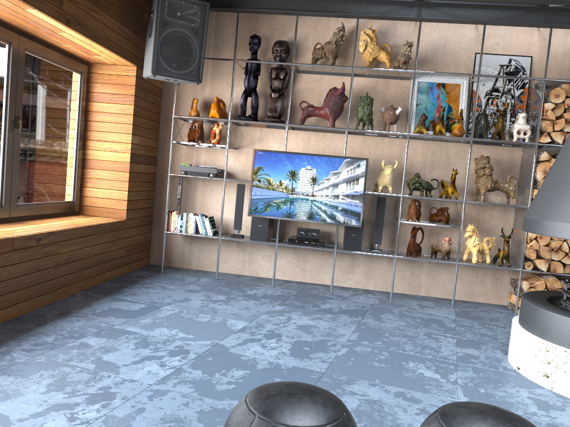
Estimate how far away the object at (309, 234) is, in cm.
486.8
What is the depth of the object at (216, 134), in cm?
493.5
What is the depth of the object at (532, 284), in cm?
459.5
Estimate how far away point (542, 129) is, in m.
4.470
